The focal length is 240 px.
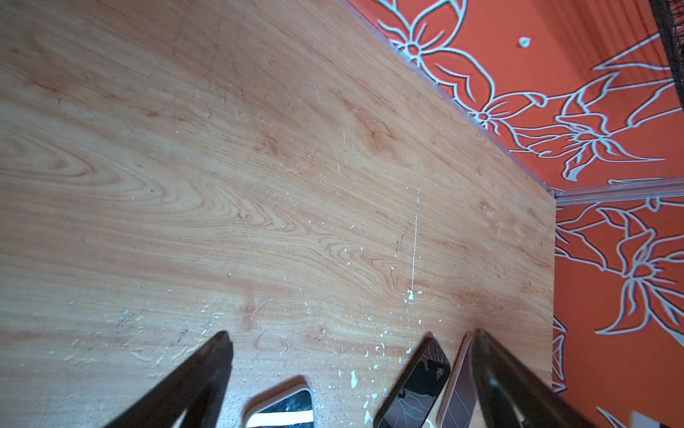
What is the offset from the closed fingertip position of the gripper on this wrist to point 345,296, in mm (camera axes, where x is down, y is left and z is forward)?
(63, 2, 230)

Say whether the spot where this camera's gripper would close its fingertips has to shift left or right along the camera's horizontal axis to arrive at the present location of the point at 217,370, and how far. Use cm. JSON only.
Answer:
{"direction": "left", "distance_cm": 4.5}

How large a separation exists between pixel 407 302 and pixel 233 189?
0.297 m

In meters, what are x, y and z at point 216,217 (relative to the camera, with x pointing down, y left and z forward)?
(0.011, 0.138, 0.252)

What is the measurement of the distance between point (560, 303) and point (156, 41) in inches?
40.68

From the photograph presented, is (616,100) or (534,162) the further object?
(534,162)

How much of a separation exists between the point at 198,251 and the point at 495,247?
555mm

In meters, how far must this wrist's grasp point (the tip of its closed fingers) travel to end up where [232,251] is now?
0.205

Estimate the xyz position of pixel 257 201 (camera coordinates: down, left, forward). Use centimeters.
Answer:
(-0.5, 10.4, 27.6)

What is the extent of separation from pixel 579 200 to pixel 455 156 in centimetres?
56.3

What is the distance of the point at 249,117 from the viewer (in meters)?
0.280

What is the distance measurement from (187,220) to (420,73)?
43.9 centimetres

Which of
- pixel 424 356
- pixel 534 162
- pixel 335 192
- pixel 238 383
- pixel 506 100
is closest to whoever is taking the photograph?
pixel 238 383

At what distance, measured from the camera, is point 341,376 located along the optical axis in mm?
309

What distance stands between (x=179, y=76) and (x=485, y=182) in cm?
56.1

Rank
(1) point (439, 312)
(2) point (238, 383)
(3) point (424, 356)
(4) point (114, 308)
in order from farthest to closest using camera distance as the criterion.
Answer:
(1) point (439, 312) > (3) point (424, 356) > (2) point (238, 383) > (4) point (114, 308)

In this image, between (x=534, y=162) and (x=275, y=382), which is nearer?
(x=275, y=382)

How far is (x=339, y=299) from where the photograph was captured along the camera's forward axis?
319 millimetres

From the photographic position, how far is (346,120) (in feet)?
1.152

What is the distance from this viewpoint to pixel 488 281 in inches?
19.79

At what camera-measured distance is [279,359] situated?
0.894ft

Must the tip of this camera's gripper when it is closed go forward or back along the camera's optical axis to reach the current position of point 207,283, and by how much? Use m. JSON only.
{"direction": "forward", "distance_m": 0.149}

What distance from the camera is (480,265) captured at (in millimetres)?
491

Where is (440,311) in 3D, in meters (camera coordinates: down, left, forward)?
(0.172, -0.161, 0.418)

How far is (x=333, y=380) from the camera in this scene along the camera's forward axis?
0.997 ft

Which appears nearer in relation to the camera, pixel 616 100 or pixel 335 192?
pixel 335 192

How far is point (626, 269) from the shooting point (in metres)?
0.621
